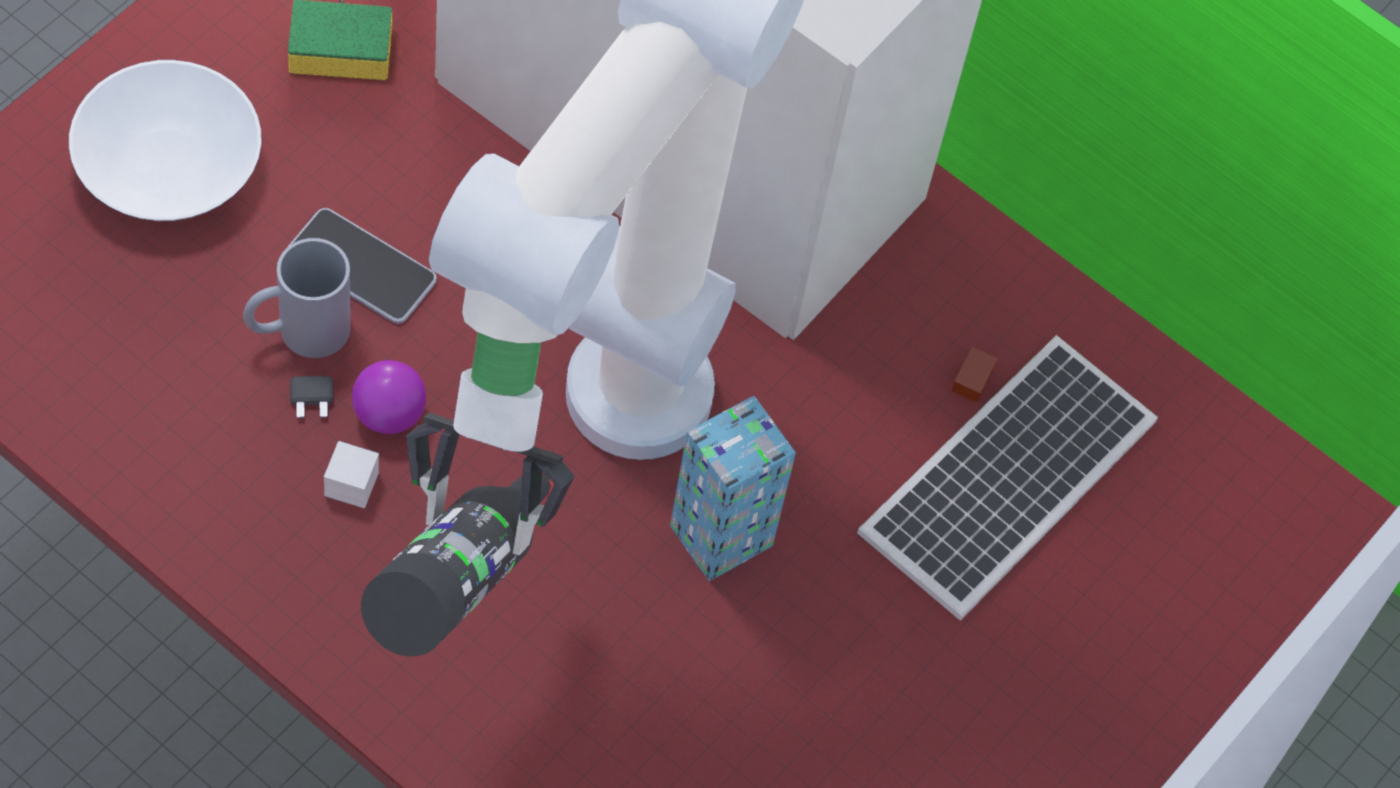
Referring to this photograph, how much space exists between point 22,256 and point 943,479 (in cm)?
92.4

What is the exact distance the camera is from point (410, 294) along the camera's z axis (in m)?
3.11

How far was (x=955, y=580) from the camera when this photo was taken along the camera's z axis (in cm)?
301.0

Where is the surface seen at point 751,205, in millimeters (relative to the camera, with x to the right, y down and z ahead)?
(49, -178, 2997)

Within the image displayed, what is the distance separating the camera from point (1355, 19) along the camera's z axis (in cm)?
321.7

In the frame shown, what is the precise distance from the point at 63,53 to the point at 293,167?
3.363ft

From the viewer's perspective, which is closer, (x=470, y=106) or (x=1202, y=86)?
(x=470, y=106)

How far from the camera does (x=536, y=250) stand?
100.41 inches

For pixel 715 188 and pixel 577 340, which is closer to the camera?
pixel 715 188

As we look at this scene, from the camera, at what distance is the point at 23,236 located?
3.12 metres

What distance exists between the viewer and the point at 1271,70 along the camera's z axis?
3.36 metres

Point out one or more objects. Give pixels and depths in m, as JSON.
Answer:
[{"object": "sponge", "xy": [340, 39], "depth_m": 3.211}, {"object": "block", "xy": [974, 374], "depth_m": 3.113}]

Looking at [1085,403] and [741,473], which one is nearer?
[741,473]

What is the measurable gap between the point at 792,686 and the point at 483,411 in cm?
47.9

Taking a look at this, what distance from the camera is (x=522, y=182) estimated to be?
8.435ft

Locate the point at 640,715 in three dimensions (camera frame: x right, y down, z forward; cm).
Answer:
(-5.5, 29.7, 293.0)

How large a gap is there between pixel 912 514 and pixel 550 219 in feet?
2.08

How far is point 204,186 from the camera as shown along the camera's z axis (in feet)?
10.35
